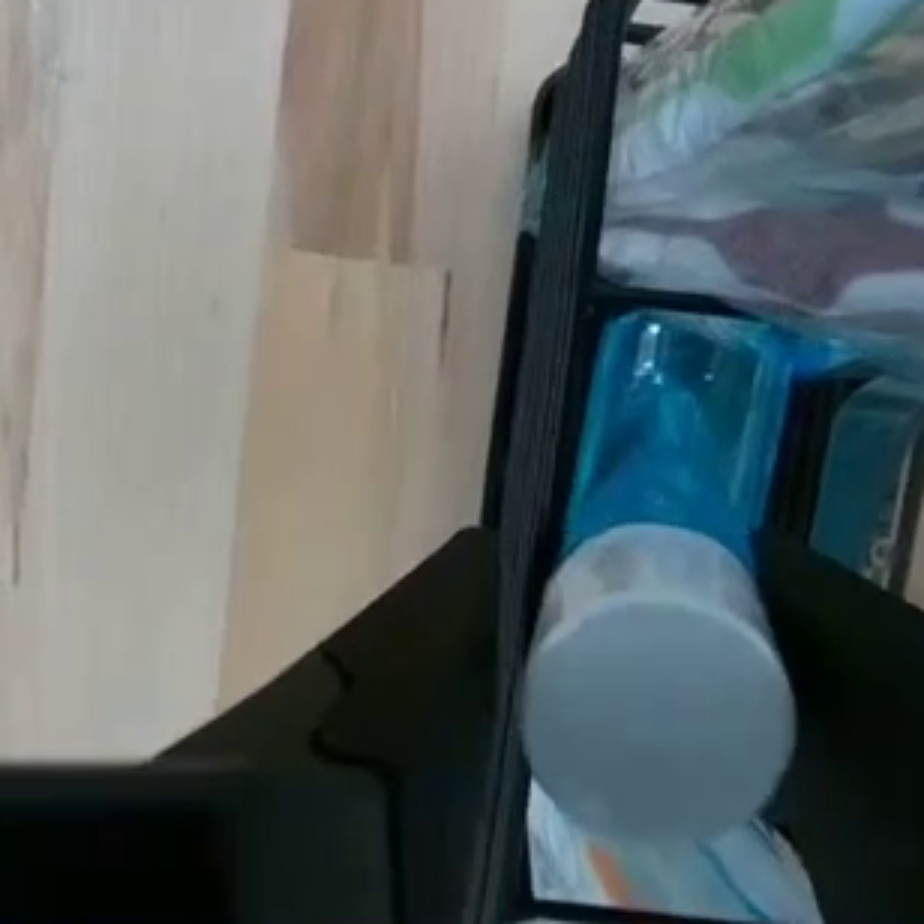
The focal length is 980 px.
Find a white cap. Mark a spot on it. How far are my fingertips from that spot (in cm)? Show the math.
Where the fingertips would meet: at (627, 568), depth ≈ 10.9 cm
White cap: at (661, 715), depth ≈ 7.5 cm
Ahead = object depth - fingertip depth = 7.5 - 10.9 = -3.4 cm
Right of the fingertips ≈ -0.1 cm
Down from the fingertips ≈ 0.6 cm
Straight-line distance = sqrt(ahead^2 + right^2 + down^2) = sqrt((-3.4)^2 + (-0.1)^2 + 0.6^2) = 3.5 cm
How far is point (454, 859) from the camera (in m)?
0.079
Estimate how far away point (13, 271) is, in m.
0.199
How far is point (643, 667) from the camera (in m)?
0.075
